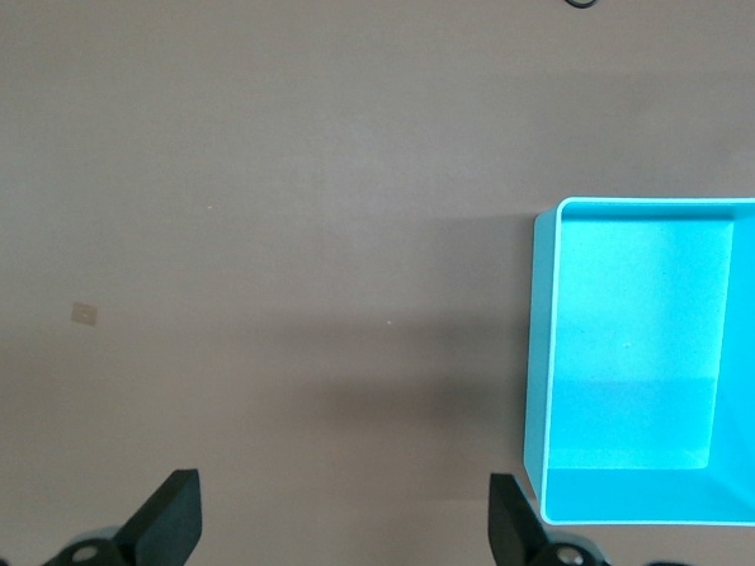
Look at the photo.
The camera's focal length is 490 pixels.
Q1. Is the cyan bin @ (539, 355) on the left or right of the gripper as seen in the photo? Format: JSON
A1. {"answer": "right"}

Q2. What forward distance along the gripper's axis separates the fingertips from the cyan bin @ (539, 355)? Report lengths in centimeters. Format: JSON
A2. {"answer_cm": 33.9}

